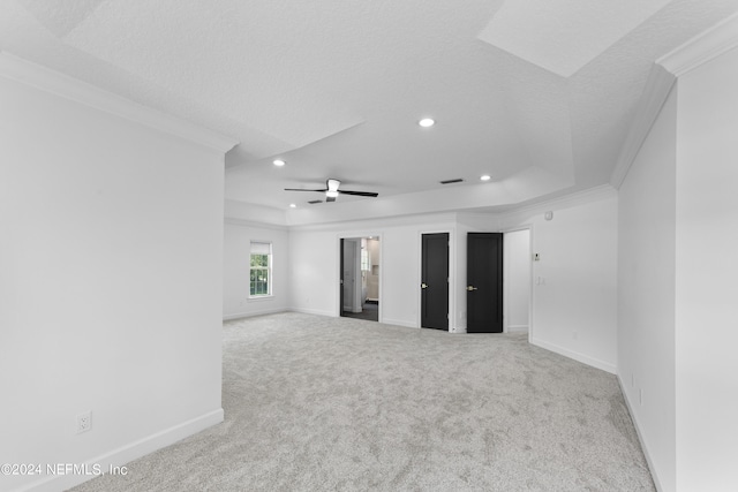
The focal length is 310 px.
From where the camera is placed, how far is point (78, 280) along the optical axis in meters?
2.02

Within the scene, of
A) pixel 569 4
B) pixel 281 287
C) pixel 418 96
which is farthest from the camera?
pixel 281 287

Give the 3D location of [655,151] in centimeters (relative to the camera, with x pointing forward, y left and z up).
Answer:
(209, -190, 63)

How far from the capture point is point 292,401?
3.20 m

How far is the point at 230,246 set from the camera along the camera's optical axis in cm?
758

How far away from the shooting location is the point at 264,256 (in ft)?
28.1

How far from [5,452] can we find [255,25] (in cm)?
272

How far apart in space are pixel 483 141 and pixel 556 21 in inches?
80.1

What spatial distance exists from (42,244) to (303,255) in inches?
274

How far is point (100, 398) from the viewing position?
6.89 feet

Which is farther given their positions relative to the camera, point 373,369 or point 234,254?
point 234,254

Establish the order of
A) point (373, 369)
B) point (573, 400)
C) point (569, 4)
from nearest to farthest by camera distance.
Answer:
point (569, 4)
point (573, 400)
point (373, 369)

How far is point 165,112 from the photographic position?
7.77 ft

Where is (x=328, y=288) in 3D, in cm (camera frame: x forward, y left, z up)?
(833, 109, -113)

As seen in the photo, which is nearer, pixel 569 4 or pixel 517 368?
pixel 569 4

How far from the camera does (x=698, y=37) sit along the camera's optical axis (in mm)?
1415

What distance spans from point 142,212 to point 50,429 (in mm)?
1443

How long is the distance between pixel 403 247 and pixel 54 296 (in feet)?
19.6

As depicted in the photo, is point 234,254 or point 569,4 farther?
point 234,254

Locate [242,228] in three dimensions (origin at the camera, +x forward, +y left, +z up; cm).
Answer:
(786, 316, 43)

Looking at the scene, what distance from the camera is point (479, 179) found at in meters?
5.15

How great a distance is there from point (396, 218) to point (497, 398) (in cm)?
450

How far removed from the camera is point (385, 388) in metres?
3.55
